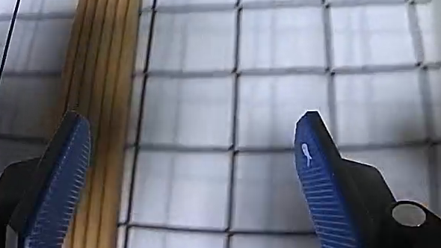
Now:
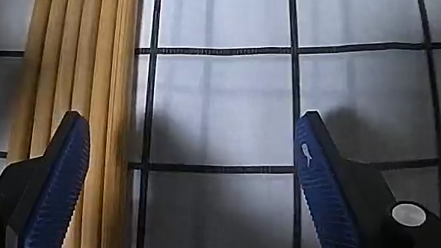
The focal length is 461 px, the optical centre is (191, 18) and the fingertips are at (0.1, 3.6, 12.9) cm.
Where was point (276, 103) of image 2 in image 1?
[218, 186]
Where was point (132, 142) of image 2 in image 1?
[120, 206]
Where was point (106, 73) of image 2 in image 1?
[104, 160]
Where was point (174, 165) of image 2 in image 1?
[149, 224]
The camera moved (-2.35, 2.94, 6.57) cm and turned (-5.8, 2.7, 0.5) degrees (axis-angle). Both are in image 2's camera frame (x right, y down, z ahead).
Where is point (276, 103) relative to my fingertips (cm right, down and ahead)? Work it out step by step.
In image 1: (218, 186)
Lens distortion: small
Without the rotation = (218, 186) rotated by (5.8, -2.7, -0.5) degrees = (197, 134)
Parallax in x = 197 - 276 = -79 px
Pixels from centre = 197 - 191 = 6 px
Depth = (focal length × move right - pixels from centre × move ahead) / parallax = (461 × (-2.35) - 6 × 6.57) / (-79) = (-1083.35 - 39.42) / (-79) = -1122.77 / (-79) = 14.2 cm
Right of the camera = (x - centre x) × depth / focal length = (276 - 191) × 14.2 / 461 = 2.6 cm
Down from the camera = (y - centre y) × depth / focal length = (103 - 18) × 14.2 / 461 = 2.6 cm
Offset = (right, down, depth) - fingertips = (2.6, 2.6, 14.2) - (0.1, 3.6, 12.9) = (2.5, -1.0, 1.3) cm
If I closed now, would that point be between the fingertips? maybe
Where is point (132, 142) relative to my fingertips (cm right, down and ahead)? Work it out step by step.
In image 1: (120, 206)
Lens distortion: too large to triangulate
Estimated depth ≈ 14.3 cm
Right of the camera ≈ -1.9 cm
Down from the camera ≈ 4.0 cm
Offset = (right, down, depth) - fingertips = (-1.9, 4.0, 14.3) - (0.1, 3.6, 12.9) = (-2.0, 0.4, 1.4) cm
If I closed now, would that point be between the fingertips? maybe
